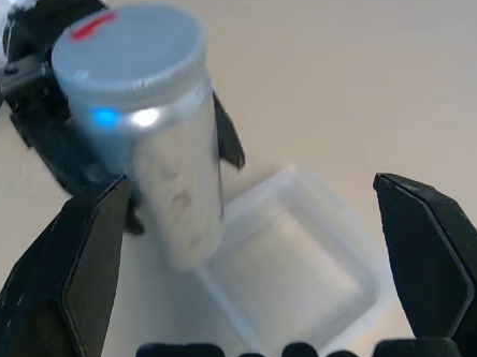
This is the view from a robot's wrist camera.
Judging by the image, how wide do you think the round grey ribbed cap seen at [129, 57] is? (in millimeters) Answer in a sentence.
A gripper closing on the round grey ribbed cap seen at [129, 57] needs an opening of about 49 mm.
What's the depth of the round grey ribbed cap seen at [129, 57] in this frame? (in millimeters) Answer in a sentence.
The z-distance from the camera to the round grey ribbed cap seen at [129, 57] is 136 mm.
